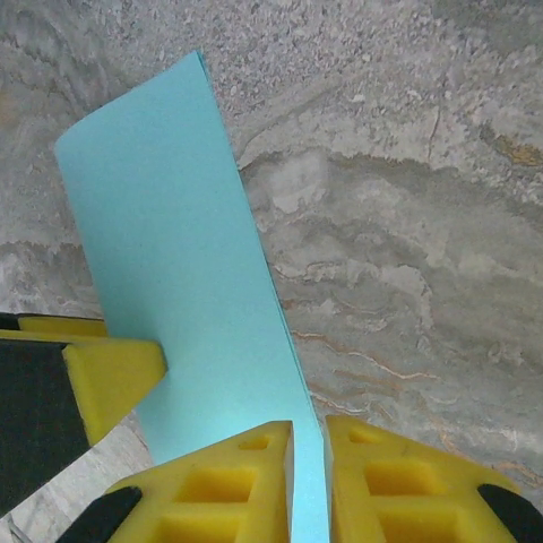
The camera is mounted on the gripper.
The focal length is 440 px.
| pre-approach TCP alignment for the paper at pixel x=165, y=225 | 5.5 centimetres left / 1.4 centimetres up |
| forward distance from the jaw tips along the approach axis to the paper | 9.5 centimetres |
